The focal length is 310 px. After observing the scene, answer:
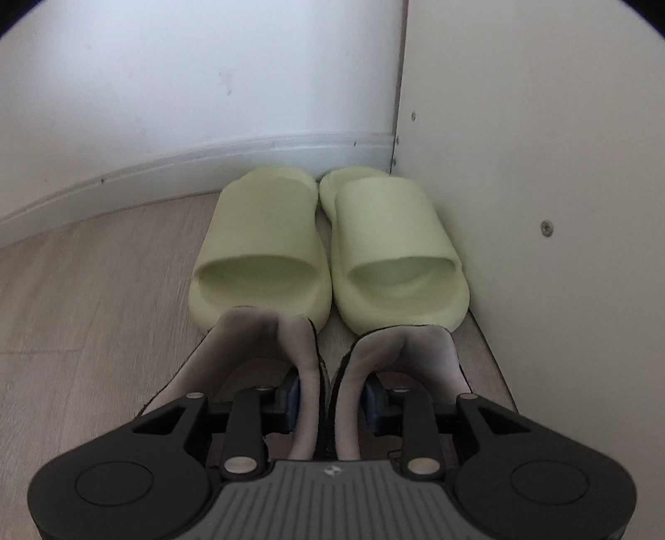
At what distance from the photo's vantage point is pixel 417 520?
40mm

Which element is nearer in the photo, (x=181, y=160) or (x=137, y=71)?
(x=137, y=71)

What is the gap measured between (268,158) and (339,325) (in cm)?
22.7

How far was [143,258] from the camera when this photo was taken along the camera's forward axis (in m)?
0.23

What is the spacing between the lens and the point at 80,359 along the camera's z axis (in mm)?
158

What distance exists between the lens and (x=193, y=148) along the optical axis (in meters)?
0.29

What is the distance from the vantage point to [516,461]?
51 mm

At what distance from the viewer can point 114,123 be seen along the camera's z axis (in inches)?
9.58

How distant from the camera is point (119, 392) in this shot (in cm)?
14.8

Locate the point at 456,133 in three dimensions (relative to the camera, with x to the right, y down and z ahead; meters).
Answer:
(0.105, -0.143, 0.231)

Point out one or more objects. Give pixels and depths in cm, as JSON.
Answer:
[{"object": "white side panel", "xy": [539, 166], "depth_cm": 15.7}]

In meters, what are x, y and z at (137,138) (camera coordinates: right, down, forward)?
(-0.228, -0.180, 0.265)

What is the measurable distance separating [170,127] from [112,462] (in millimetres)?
345

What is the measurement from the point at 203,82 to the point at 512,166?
0.990 ft

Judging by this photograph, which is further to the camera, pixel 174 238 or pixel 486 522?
pixel 174 238

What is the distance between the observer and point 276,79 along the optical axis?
26.3cm

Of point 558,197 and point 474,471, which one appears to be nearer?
point 474,471

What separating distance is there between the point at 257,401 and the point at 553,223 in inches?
7.35
